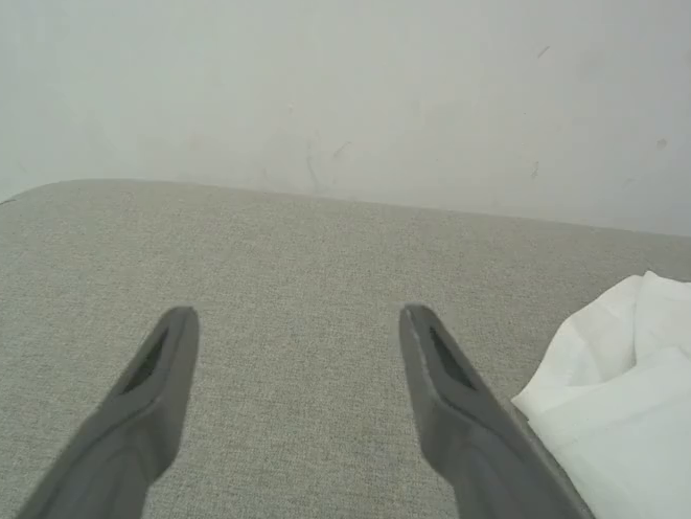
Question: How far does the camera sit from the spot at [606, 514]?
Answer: 21.1 centimeters or so.

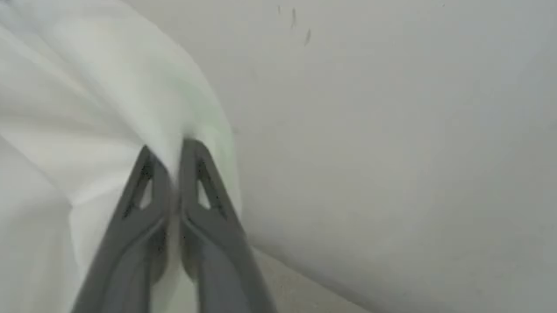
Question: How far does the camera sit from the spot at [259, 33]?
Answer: 38.4 centimeters or so.

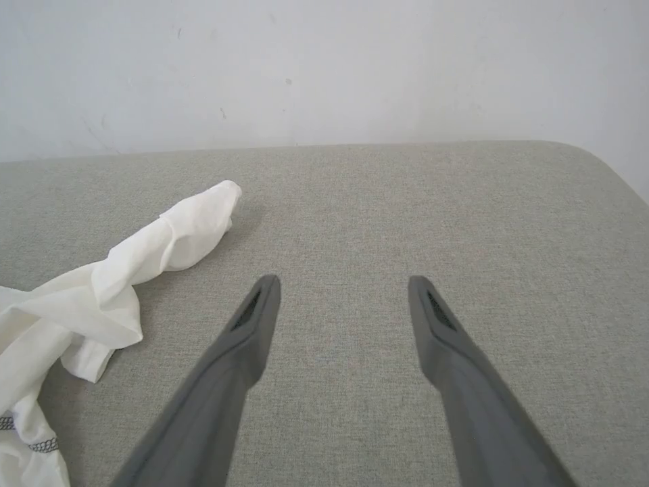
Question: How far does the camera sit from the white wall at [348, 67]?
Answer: 51.3 centimeters or so.

